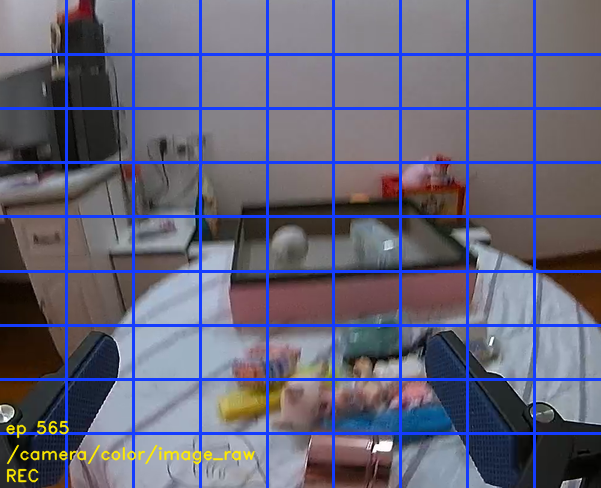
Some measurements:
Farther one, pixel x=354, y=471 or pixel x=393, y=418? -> Pixel x=393, y=418.
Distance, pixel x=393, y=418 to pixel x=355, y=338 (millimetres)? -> 94 mm.
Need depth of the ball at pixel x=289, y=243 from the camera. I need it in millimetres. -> 428 mm.
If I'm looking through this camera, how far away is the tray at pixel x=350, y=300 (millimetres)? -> 387 mm.
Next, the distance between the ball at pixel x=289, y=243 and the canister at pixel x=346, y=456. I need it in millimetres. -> 271 mm.
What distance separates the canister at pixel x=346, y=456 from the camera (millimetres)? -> 191 mm.
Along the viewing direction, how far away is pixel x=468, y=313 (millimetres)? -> 383 mm.
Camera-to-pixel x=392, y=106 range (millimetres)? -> 1494 mm.
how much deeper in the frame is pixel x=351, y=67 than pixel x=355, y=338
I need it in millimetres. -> 1089 mm.
